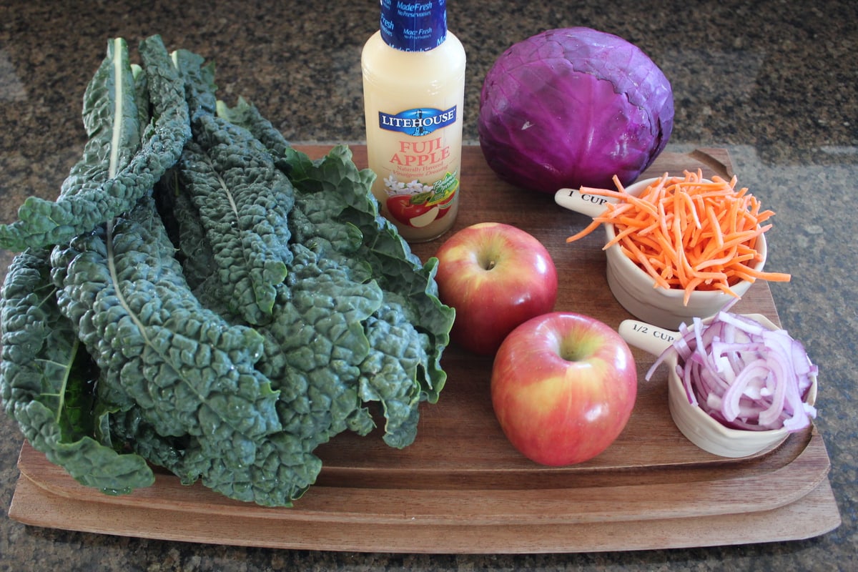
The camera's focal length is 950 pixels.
Q: Quick check: the white measuring cup at (640, 280) wider than 200 mm? Return JSON.
A: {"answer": false}
Q: Ignore everything else; how wide is the white ceramic bowl at (696, 415) (millimetres)? Return JSON.
A: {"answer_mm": 77}
Q: Before I pick it up, is the red apple at (563, 387) wider than 200 mm? Return JSON.
A: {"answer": false}
Q: Can you see whether the white measuring cup at (640, 280) or the red apple at (563, 387) is farther from the camera? Return JSON.
A: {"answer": "white measuring cup"}
Q: What is the distance between the camera and the wooden cutting board at (477, 452) (millimetres)? Return JSON.
A: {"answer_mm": 528}
Q: Can you tell how far the white ceramic bowl at (696, 415) is from the camera (millimetres)? Return JSON.
A: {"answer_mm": 515}
